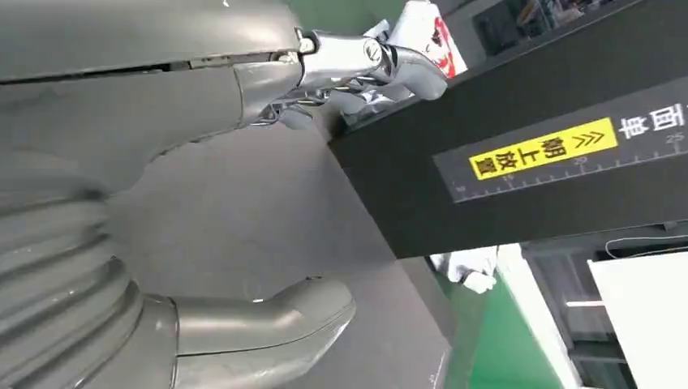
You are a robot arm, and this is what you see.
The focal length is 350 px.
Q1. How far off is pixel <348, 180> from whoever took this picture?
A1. Roughly 32.8 cm from the viewpoint.

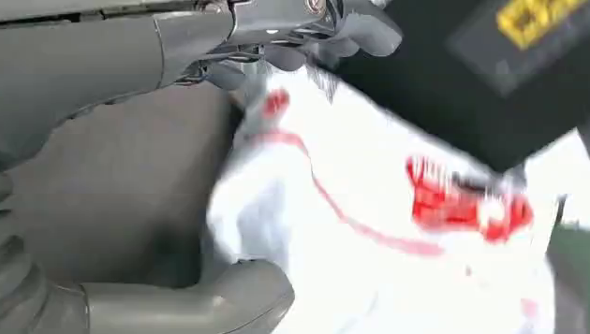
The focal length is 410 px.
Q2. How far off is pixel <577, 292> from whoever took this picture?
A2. Roughly 34.0 cm from the viewpoint.

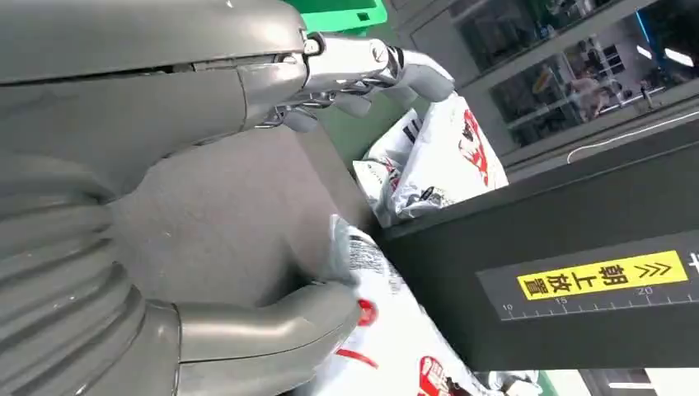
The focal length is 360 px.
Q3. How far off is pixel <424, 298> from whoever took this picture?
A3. Roughly 29.7 cm from the viewpoint.

